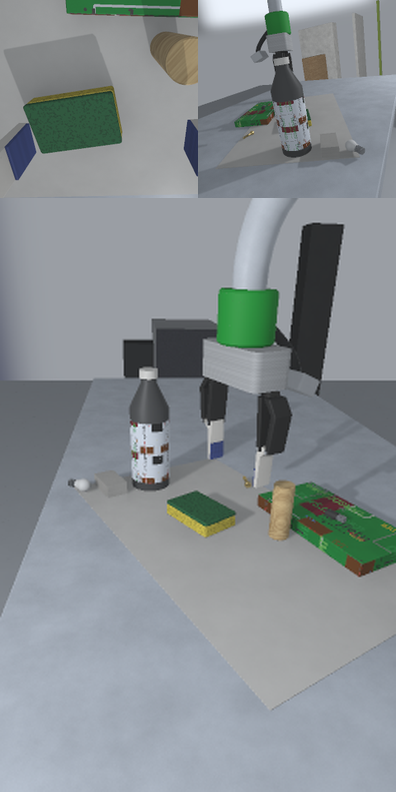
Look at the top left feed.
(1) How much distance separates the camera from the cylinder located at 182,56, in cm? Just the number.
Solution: 11.1
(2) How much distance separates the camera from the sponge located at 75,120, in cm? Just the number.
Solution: 20.3
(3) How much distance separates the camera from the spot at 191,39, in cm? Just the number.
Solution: 10.6
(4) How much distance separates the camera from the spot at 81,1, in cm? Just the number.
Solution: 16.4
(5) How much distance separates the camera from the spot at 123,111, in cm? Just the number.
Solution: 21.9
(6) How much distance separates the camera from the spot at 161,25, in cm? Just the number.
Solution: 18.1
